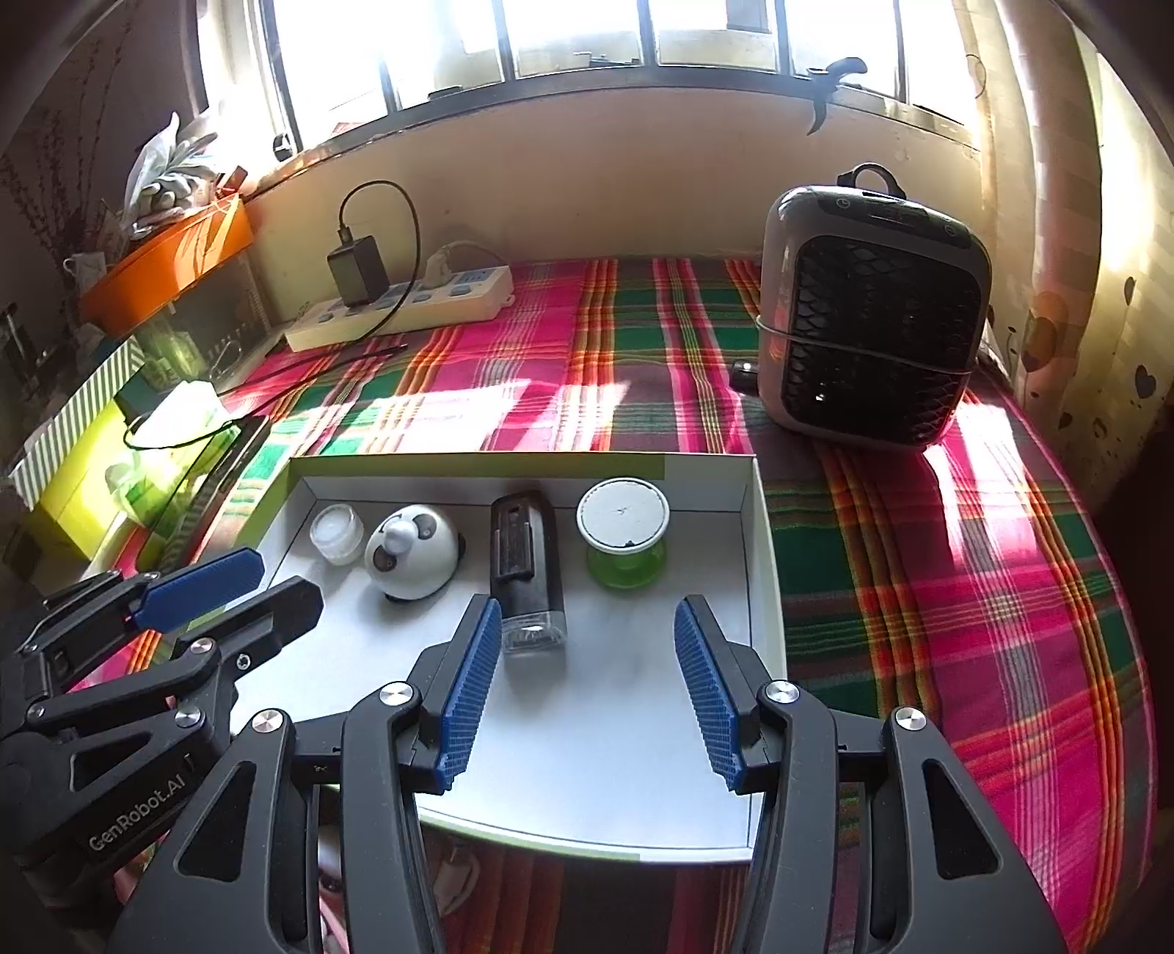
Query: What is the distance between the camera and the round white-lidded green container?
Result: ~164 millimeters
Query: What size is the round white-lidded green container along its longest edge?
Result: ~44 millimeters
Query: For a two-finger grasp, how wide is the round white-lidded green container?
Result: ~30 millimeters
